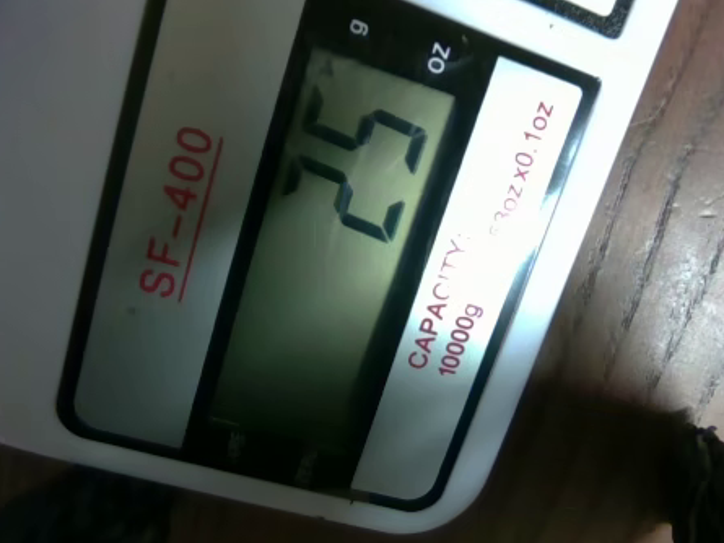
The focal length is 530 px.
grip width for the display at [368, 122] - 19 mm
